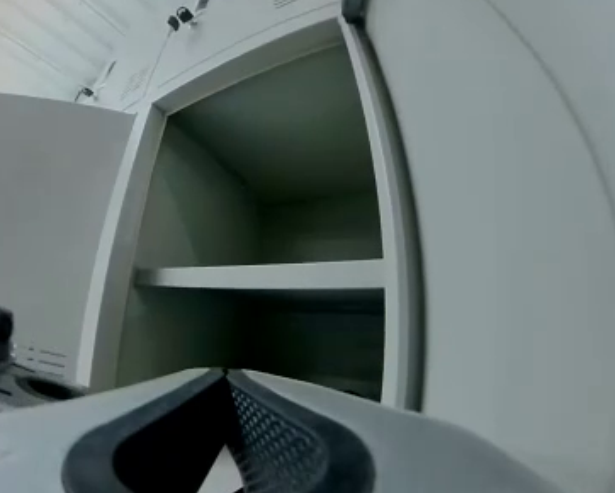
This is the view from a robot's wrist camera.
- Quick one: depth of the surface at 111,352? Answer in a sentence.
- From the lens, the surface at 111,352 is about 190 mm away.
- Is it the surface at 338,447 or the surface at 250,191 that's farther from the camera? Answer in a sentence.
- Of the surface at 338,447 and the surface at 250,191, the one farther from the camera is the surface at 250,191.
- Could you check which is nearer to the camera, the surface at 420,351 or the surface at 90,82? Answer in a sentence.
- Measured from the camera, the closer of the surface at 420,351 and the surface at 90,82 is the surface at 420,351.
